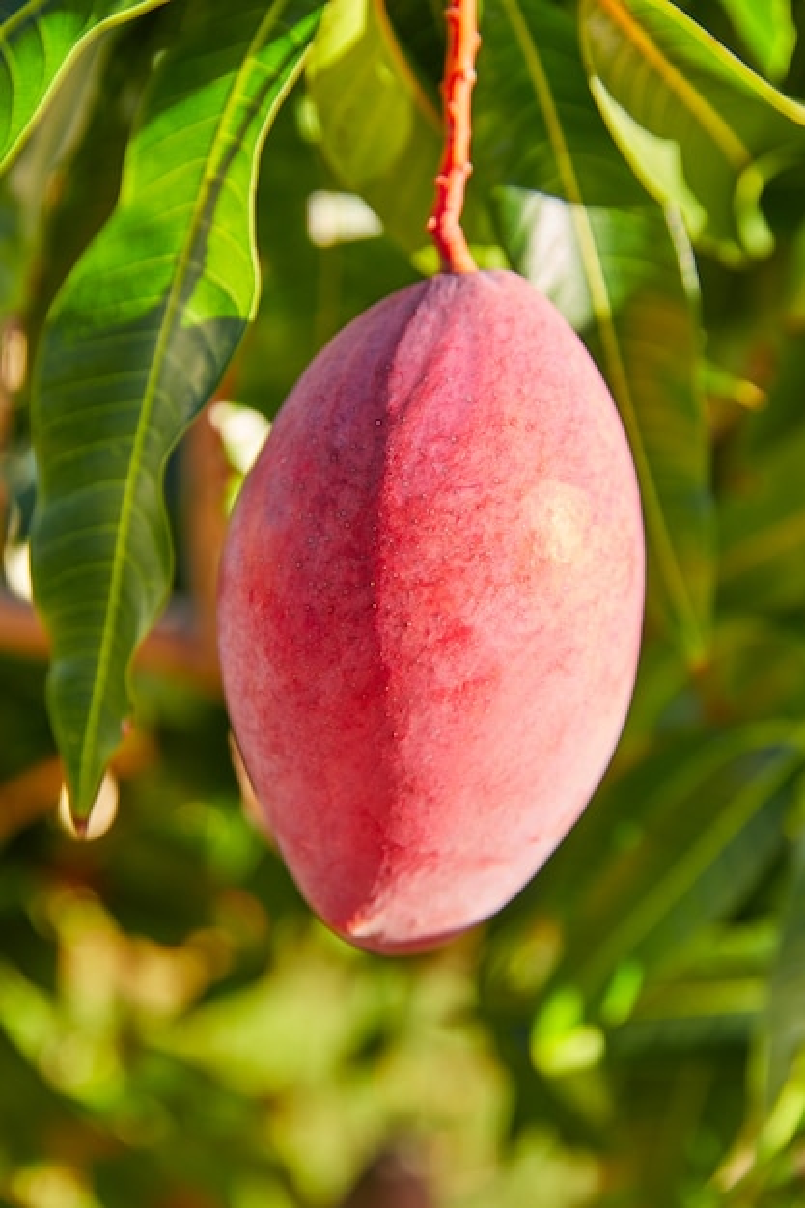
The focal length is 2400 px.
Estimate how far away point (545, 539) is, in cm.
44.4
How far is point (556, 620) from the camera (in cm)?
44.7
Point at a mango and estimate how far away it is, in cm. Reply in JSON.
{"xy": [433, 606], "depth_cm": 44.2}
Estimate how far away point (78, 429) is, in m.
0.50
